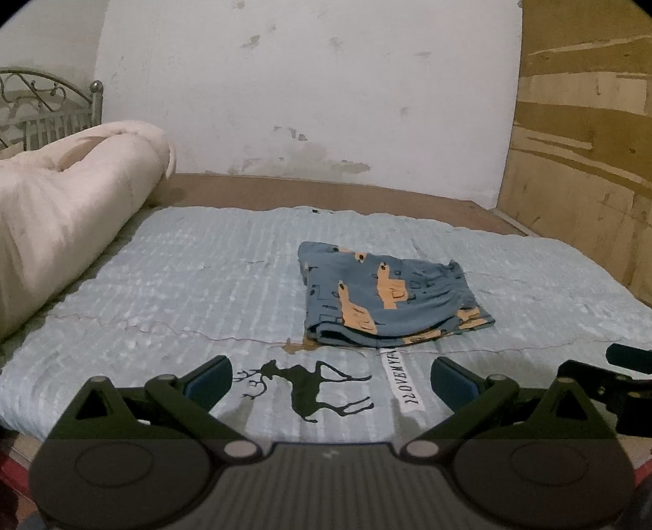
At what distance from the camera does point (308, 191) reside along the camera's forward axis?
4.005 feet

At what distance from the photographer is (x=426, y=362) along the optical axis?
0.276 metres

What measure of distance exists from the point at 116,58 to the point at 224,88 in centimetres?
78.2

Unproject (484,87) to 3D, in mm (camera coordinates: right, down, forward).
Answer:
(811, -943, 1275)

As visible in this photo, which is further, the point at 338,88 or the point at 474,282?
the point at 338,88

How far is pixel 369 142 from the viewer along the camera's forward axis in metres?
1.430

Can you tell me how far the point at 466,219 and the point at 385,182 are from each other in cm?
52.5

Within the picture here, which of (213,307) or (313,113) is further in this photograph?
(313,113)

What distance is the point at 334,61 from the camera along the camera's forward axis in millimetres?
1263

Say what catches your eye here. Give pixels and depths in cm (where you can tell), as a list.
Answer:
- white label [402,381]: 24.8 cm
- plywood panel [589,162]: 80.8 cm
- pale blue bed cover [183,279]: 40.9 cm
- stained white wall [308,99]: 134.5 cm
- rolled cream duvet [57,220]

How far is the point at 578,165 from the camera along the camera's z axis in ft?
2.866

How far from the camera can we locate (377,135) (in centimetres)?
141.4

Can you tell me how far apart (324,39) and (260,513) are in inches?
64.34

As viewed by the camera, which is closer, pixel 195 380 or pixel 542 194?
pixel 195 380

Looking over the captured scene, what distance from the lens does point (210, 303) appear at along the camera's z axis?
1.166ft

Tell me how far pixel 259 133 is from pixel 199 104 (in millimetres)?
365

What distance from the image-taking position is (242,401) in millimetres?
207

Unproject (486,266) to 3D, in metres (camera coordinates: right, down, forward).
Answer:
(0.307, 0.000, 0.541)
